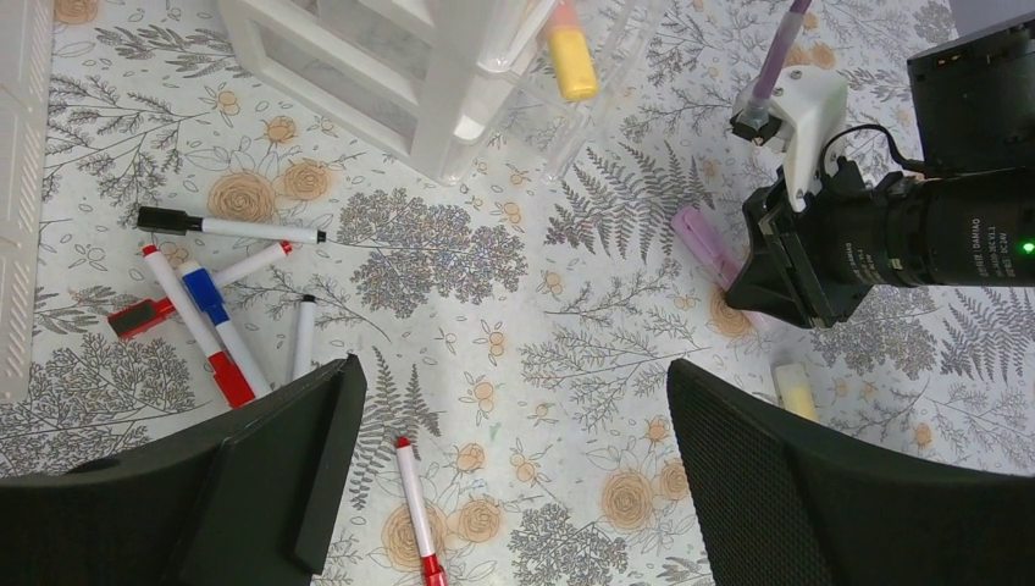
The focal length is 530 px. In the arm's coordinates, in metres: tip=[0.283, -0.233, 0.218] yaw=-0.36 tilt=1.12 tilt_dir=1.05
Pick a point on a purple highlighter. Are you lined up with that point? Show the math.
Purple highlighter: pixel (691, 226)
Spot straight below the gripper: (421, 393)
Gap right in the picture ≈ 0.201 m
Gap up in the picture ≈ 0.130 m
Picture right, in the arm's axes = (cos(yaw), sin(yaw)) = (cos(-0.36), sin(-0.36)) = (0.936, -0.352)
Picture up, in the arm's axes = (-sin(yaw), cos(yaw)) = (0.352, 0.936)
Move = gap right * picture right + gap up * picture up = 0.201 * (0.936, -0.352) + 0.130 * (0.352, 0.936) = (0.234, 0.051) m
Target = tip + move = (0.283, -0.233) + (0.234, 0.051) = (0.517, -0.182) m
Distance to move = sqrt(0.234^2 + 0.051^2) = 0.239 m
Lined up (within 0.02 m)? 0.239 >= 0.02, so no
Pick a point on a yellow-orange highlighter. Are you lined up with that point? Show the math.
Yellow-orange highlighter: pixel (565, 39)
Spot straight below the gripper: (421, 393)
Gap right in the picture ≈ 0.065 m
Gap up in the picture ≈ 0.206 m
Picture right, in the arm's axes = (cos(yaw), sin(yaw)) = (cos(-0.36), sin(-0.36)) = (0.936, -0.352)
Picture up, in the arm's axes = (-sin(yaw), cos(yaw)) = (0.352, 0.936)
Move = gap right * picture right + gap up * picture up = 0.065 * (0.936, -0.352) + 0.206 * (0.352, 0.936) = (0.133, 0.170) m
Target = tip + move = (0.283, -0.233) + (0.133, 0.170) = (0.416, -0.063) m
Distance to move = sqrt(0.133^2 + 0.170^2) = 0.216 m
Lined up (within 0.02 m)? 0.216 >= 0.02, so no
